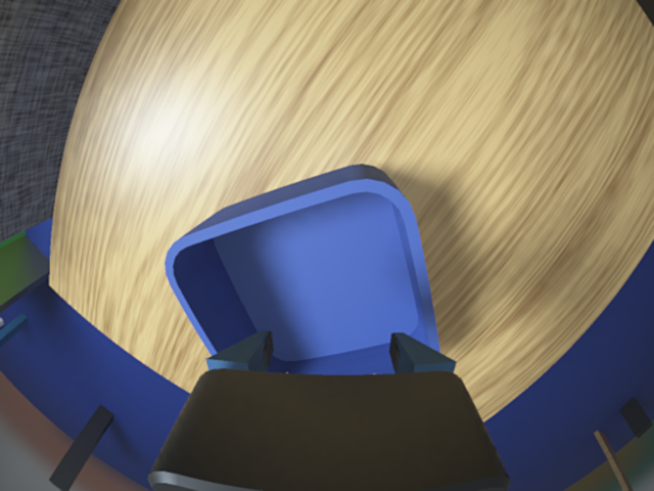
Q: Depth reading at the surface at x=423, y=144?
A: The picture puts the surface at x=423, y=144 at a depth of 23.9 centimetres.
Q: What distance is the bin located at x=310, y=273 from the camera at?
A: Relative to the camera, the bin located at x=310, y=273 sits at a depth of 29.0 centimetres.
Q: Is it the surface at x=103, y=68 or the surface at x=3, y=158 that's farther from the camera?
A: Looking at the surface at x=103, y=68 and the surface at x=3, y=158, the one further back is the surface at x=3, y=158.
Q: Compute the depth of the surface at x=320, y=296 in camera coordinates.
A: Relative to the camera, the surface at x=320, y=296 sits at a depth of 29.9 centimetres.
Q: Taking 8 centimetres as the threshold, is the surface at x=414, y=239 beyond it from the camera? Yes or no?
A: yes
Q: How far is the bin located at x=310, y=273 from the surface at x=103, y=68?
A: The straight-line distance between the bin located at x=310, y=273 and the surface at x=103, y=68 is 32.2 centimetres.
